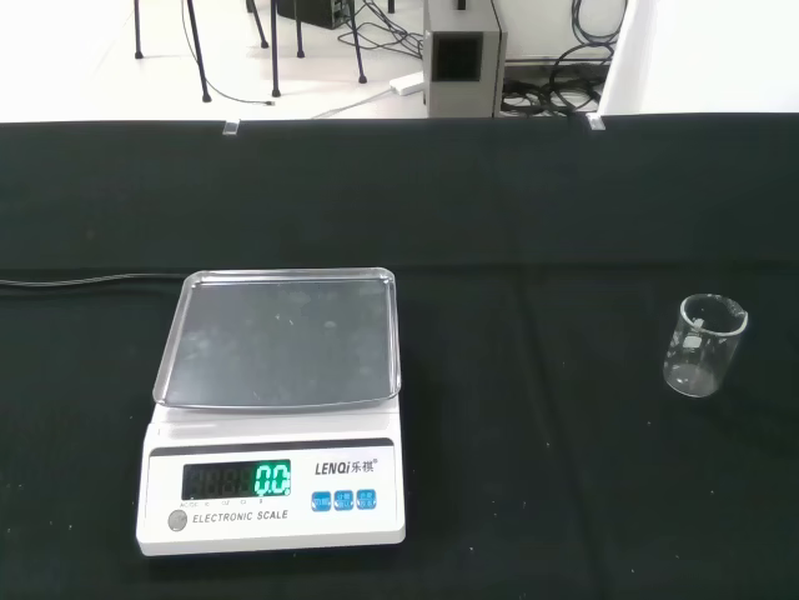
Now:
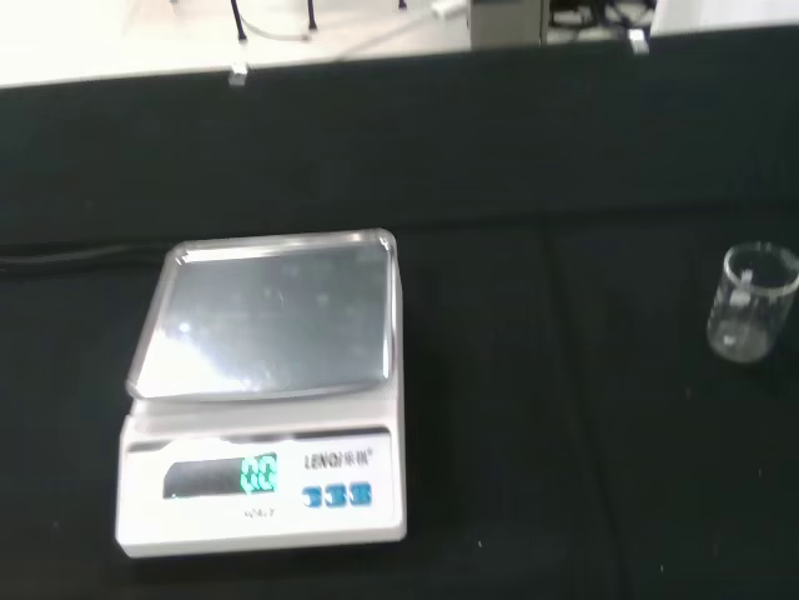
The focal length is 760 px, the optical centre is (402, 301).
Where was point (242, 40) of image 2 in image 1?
[207, 101]
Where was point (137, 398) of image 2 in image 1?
[162, 406]
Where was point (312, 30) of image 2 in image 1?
[275, 96]
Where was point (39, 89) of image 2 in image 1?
[38, 128]
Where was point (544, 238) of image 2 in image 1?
[520, 285]
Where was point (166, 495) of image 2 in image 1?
[185, 497]
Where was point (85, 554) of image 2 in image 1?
[100, 552]
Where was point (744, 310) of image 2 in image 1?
[695, 353]
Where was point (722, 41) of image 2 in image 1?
[669, 127]
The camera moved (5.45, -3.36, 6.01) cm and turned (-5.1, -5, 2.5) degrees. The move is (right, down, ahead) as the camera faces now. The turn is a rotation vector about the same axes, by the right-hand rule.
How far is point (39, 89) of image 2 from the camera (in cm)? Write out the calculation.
Match in image 1: (38, 128)
Lens distortion: small
Corrected for the turn = (38, 128) rotated by (5.1, 5, -2.5) degrees = (101, 78)
Shift in x = 101 - 39 = 62 px
Pixels from centre = 101 - 402 = -301 px
Depth = (focal length * move right - pixels from centre * move ahead) / shift = (760 * 5.45 - (-301) * 6.01) / 62 = (4142 - (-1809.01)) / 62 = 5951.01 / 62 = 96.0 cm
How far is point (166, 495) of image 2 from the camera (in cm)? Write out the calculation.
Match in image 1: (185, 497)
Lens distortion: small
Corrected for the turn = (185, 497) rotated by (5.1, 5, -2.5) degrees = (265, 431)
Shift in x = 265 - 166 = 99 px
Pixels from centre = 265 - 402 = -137 px
Depth = (focal length * move right - pixels from centre * move ahead) / shift = (760 * 5.45 - (-137) * 6.01) / 99 = (4142 - (-823.37)) / 99 = 4965.37 / 99 = 50.2 cm
